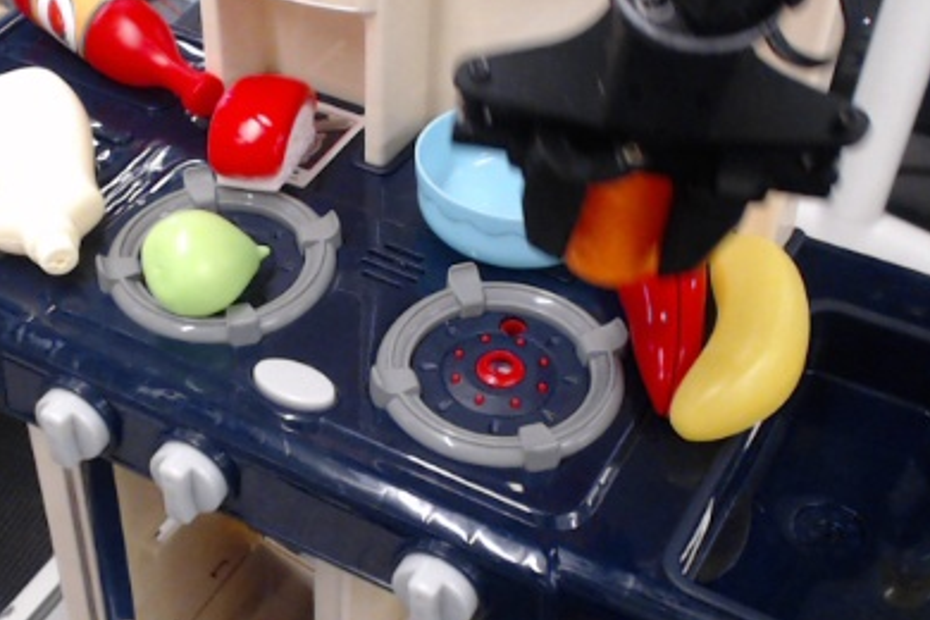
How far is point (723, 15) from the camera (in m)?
0.31
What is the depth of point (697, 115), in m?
0.35
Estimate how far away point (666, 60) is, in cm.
33.4
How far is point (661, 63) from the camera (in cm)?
33.5
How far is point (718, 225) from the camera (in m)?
0.39
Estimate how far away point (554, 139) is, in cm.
37.4
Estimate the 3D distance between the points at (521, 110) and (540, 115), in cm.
1.0
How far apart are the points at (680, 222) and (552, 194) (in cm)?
4.6
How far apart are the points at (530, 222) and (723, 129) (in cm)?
6.2
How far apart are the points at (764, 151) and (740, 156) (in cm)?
0.6
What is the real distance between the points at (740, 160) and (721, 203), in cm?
1.2
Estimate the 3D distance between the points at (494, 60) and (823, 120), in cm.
8.3
